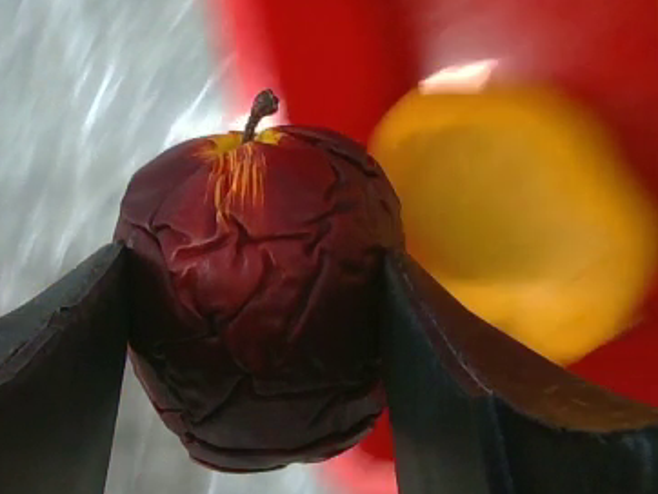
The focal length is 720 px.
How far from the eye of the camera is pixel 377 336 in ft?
0.444

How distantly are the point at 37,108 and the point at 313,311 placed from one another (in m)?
0.264

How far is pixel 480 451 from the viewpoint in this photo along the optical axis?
0.074 m

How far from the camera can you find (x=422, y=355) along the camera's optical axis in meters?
0.103

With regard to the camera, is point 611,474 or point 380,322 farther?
point 380,322

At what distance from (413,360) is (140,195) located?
6.1 centimetres

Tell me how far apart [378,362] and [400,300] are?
2.3cm

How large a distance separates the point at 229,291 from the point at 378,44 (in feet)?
0.498

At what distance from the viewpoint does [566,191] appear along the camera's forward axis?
0.642ft

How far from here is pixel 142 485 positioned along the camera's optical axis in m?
0.347

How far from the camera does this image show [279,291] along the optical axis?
0.124m

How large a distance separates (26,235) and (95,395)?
26.2cm

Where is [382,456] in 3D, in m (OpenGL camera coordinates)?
(0.014, -0.058, -0.205)

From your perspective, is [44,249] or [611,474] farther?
[44,249]

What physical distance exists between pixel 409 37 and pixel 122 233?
15.1cm

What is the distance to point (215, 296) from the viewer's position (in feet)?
0.408

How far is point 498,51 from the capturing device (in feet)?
0.791

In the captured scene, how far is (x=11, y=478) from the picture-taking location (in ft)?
0.275

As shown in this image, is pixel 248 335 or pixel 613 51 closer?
pixel 248 335

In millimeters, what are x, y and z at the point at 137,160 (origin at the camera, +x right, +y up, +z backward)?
(-87, 39, -316)

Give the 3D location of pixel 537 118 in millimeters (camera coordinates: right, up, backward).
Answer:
(58, 36, -201)

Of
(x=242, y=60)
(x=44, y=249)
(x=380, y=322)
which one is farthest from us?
(x=44, y=249)

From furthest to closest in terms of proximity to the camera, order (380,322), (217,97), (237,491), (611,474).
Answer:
(237,491), (217,97), (380,322), (611,474)
